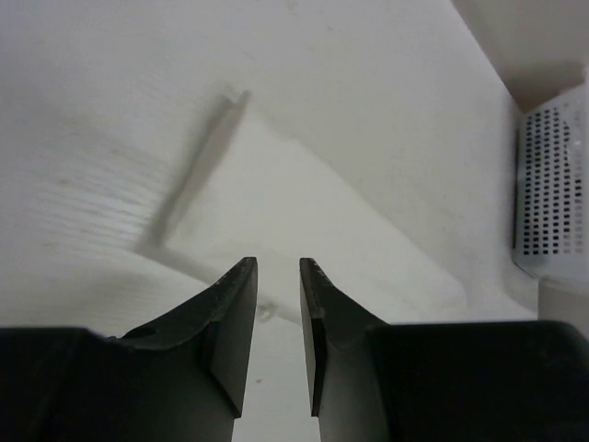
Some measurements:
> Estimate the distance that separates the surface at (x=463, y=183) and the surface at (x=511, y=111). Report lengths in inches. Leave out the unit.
10.2
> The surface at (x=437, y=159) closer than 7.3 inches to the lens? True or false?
False
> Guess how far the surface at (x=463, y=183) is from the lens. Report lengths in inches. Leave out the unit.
18.2
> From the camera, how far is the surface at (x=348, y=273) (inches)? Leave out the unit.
11.7
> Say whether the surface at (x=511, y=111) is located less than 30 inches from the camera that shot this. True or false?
True
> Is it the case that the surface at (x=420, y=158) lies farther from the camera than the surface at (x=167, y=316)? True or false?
True
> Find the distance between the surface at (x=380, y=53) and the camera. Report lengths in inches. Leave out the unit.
13.8
